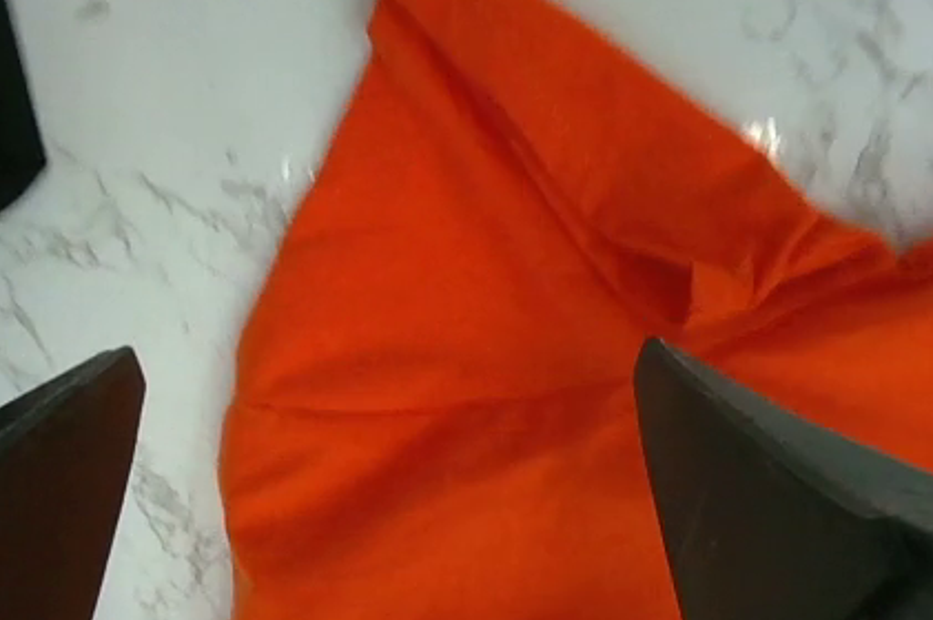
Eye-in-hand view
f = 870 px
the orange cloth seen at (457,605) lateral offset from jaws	Right 2.3 cm.
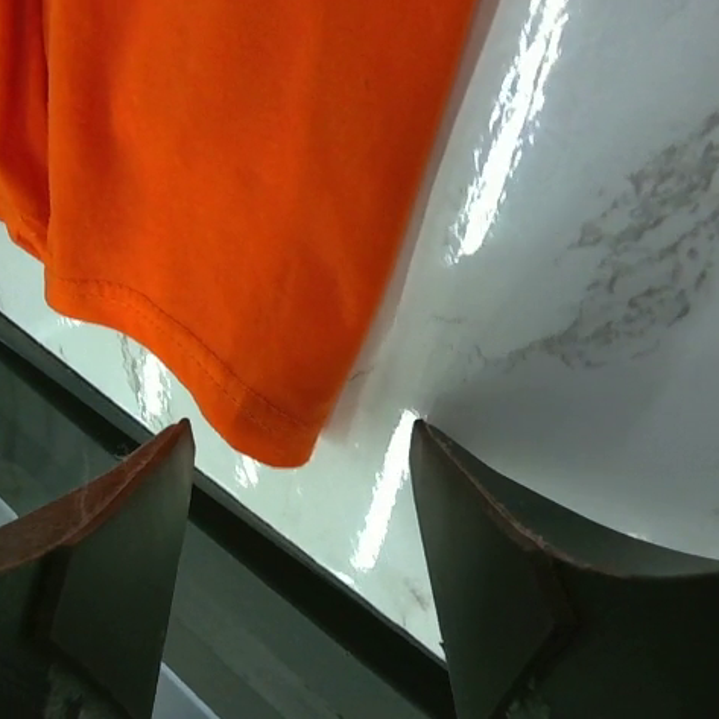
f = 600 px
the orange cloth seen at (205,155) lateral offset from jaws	Left 2.4 cm.
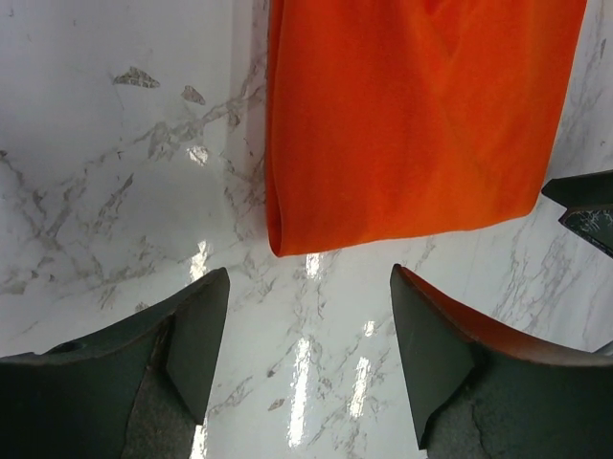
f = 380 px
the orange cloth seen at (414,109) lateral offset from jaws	Right 4.7 cm.
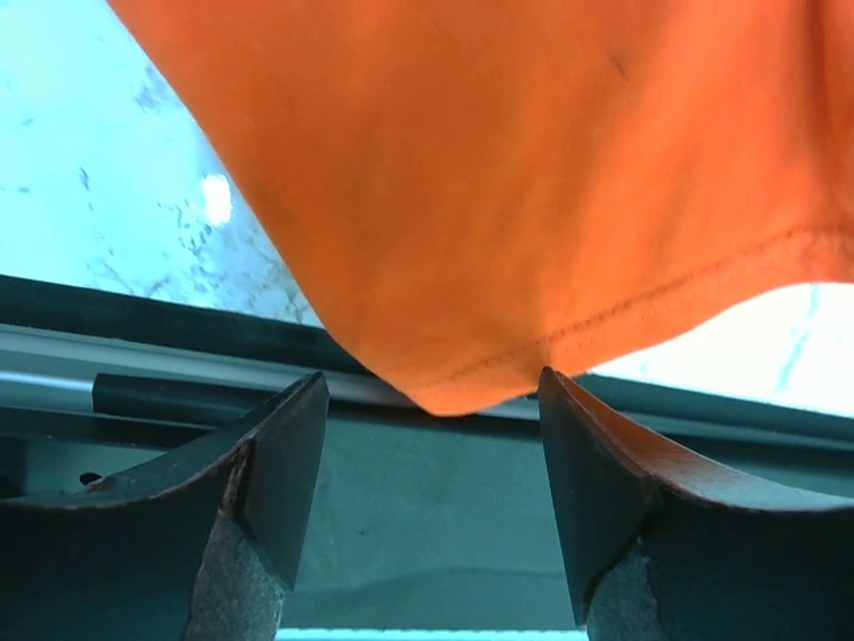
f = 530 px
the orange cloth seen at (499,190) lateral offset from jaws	Right 1.7 cm.
